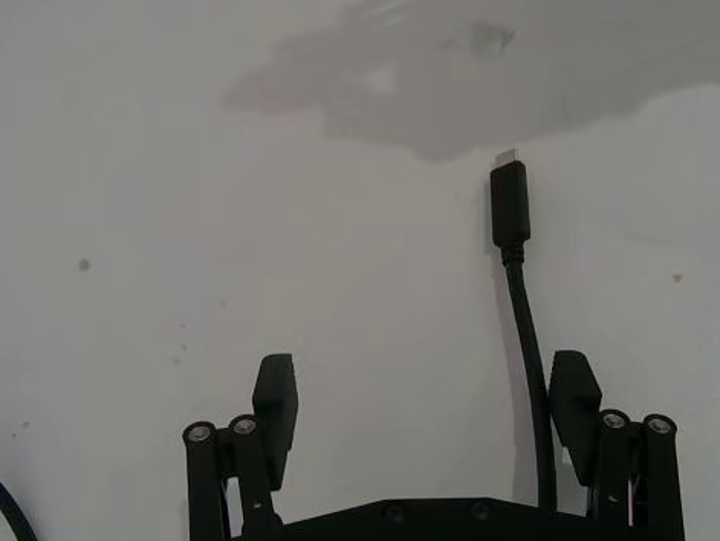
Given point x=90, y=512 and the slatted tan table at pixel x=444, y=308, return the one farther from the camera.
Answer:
not in frame
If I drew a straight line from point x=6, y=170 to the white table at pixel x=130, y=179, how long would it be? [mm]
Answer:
82
